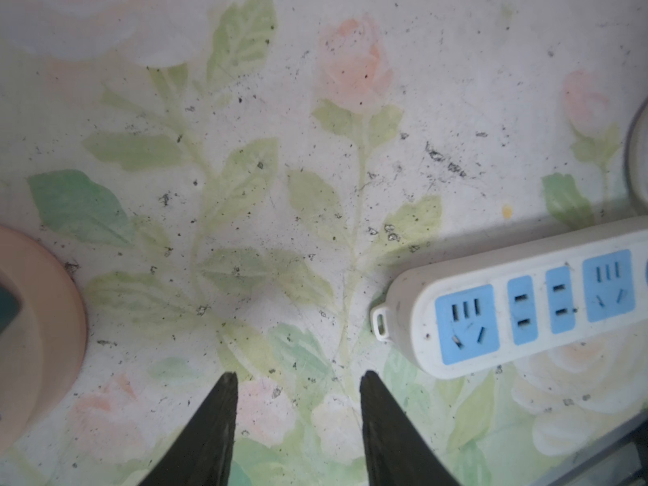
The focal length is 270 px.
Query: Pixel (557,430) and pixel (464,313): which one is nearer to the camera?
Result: Pixel (464,313)
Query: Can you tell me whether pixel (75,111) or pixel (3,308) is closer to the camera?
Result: Pixel (3,308)
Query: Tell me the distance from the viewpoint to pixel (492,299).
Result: 0.150 meters
